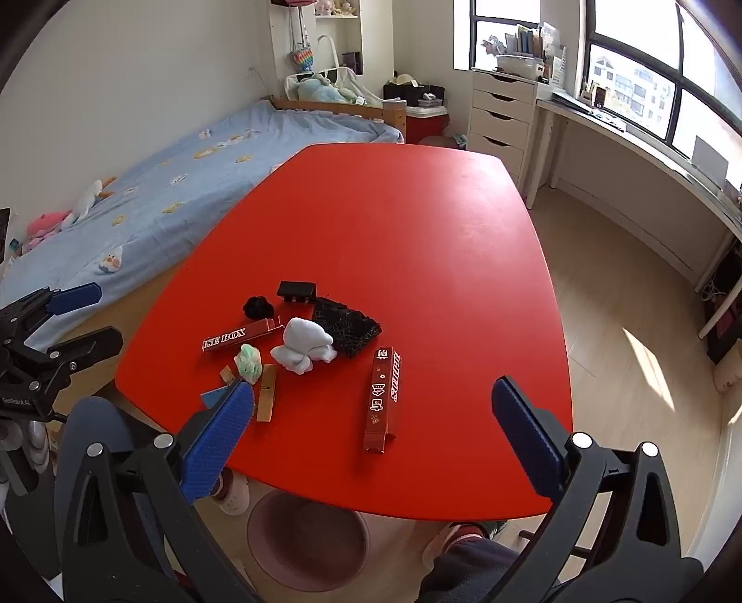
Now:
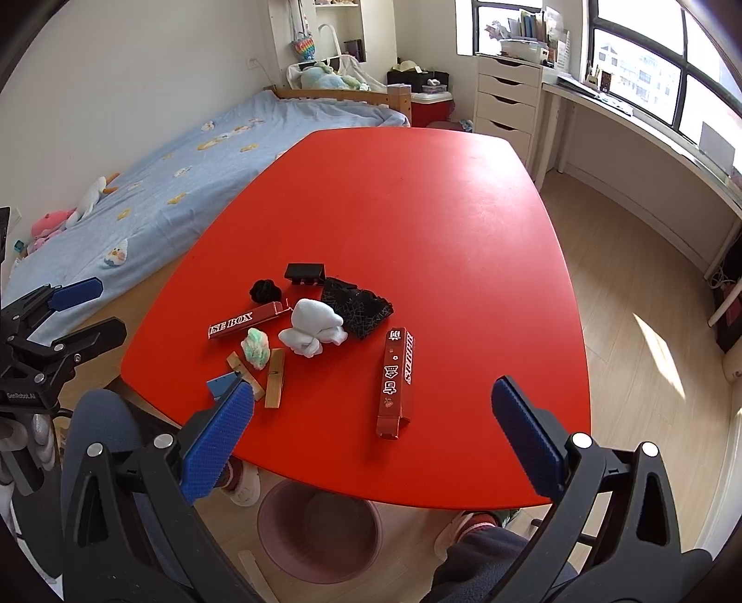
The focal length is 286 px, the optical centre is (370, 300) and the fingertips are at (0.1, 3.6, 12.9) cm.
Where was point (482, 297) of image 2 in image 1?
[468, 317]
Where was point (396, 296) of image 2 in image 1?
[384, 317]
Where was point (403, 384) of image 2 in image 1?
[389, 401]
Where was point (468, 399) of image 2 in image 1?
[454, 415]
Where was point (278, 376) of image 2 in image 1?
[270, 391]
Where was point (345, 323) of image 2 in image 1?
[335, 342]
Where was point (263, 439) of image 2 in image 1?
[255, 451]
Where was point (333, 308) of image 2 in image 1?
[323, 327]
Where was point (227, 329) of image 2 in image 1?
[220, 343]
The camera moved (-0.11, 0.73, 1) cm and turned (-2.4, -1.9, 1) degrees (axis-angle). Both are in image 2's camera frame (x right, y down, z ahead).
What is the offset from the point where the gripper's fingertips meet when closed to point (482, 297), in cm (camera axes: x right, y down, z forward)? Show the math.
In image 1: (468, 317)
Lens distortion: small
Without the rotation = (468, 317) rotated by (2.4, 1.9, -1) degrees = (479, 303)
Disparity in y = 303 − 297 = 6 px, too small to triangulate
Depth by eye ≈ 27.4 cm
Right of the camera ≈ 11.4 cm
Down from the camera ≈ -0.3 cm
Offset = (right, down, depth) − fingertips = (11.4, -0.3, 27.4) − (0.1, 3.6, 12.9) = (11.3, -3.9, 14.5) cm
Between the fingers? no
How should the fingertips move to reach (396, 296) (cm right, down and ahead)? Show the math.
In image 1: (384, 317)
Lens distortion: small
Without the rotation = (384, 317) rotated by (2.4, 1.9, -1) degrees = (394, 305)
Disparity in y = 305 − 296 = 9 px, too small to triangulate
Depth by eye ≈ 28.5 cm
Right of the camera = (x − centre x) × depth ÷ focal length = (396 − 370) × 28.5 ÷ 286 = 2.6 cm
Down from the camera = (y − centre y) × depth ÷ focal length = (296 − 300) × 28.5 ÷ 286 = -0.4 cm
Offset = (right, down, depth) − fingertips = (2.6, -0.4, 28.5) − (0.1, 3.6, 12.9) = (2.5, -4.0, 15.6) cm
Between the fingers? no
